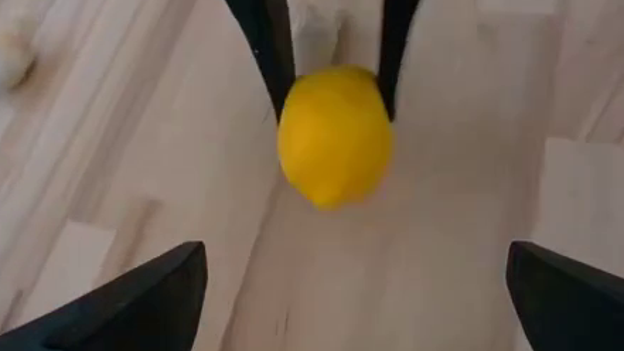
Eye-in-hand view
What's the distance to point x=573, y=268 from the camera position, in metres? Leave out the unit.
0.087
Work out how far point x=583, y=231 is from the camera's viewpoint. Use metres. Leave out the unit.
0.215
Need depth of point x=88, y=40 from the camera. Use metres. Leave out the unit.
0.362
Which is closer to the camera if you compare point x=78, y=81 and point x=4, y=269?
point x=4, y=269
